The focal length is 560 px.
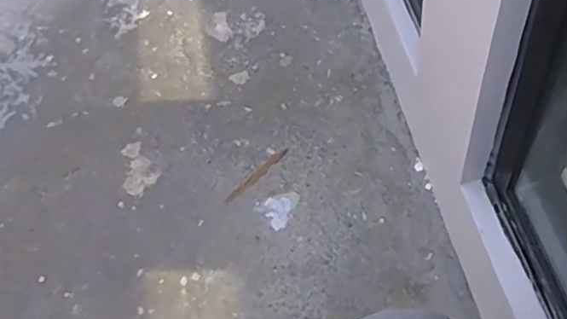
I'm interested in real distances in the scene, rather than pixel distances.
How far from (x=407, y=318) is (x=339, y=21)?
79.4 cm

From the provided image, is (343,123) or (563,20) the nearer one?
(563,20)

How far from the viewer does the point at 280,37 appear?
3.973 feet

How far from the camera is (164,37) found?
1255 millimetres

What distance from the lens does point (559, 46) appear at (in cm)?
48.8

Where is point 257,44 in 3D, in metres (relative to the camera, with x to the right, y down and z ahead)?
(-0.051, -0.248, 1.212)

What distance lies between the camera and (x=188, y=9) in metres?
1.300

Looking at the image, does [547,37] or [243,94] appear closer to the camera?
[547,37]

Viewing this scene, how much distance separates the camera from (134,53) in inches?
49.09

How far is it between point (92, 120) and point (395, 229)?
0.641 m

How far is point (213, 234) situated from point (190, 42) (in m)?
0.471

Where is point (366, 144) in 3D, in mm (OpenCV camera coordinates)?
(157, -28, 1031)

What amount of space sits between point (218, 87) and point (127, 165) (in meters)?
0.234

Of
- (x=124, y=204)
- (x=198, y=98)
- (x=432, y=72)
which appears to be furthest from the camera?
(x=198, y=98)

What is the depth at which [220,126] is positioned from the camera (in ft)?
3.638

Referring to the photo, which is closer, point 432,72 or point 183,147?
point 432,72

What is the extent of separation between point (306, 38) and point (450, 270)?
58.2 centimetres

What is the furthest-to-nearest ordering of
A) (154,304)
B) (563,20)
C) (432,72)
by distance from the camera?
(154,304)
(432,72)
(563,20)

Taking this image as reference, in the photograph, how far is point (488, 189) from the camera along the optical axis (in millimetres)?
770

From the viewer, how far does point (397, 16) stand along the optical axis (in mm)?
996

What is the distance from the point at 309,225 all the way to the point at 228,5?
0.587m

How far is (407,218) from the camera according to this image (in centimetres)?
93.7

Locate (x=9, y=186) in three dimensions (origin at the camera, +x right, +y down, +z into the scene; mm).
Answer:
(-502, 47, 1123)
